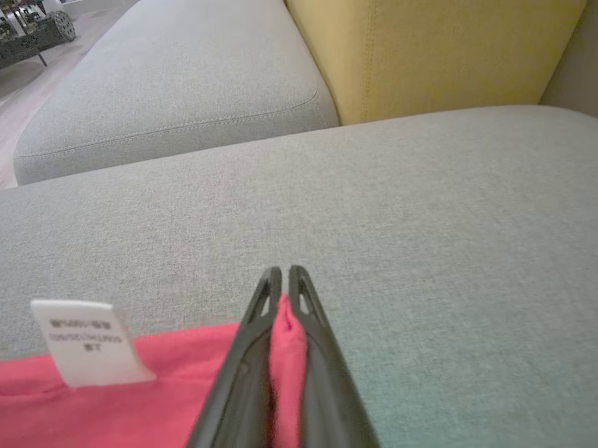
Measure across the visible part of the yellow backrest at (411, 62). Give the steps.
True size ≈ 36.1 cm
Edges: (316, 62), (557, 62)
Size in pixels = 557 − 316 = 241 px
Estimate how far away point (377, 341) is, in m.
0.170
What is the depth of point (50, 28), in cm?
216.7
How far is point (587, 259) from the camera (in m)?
0.192
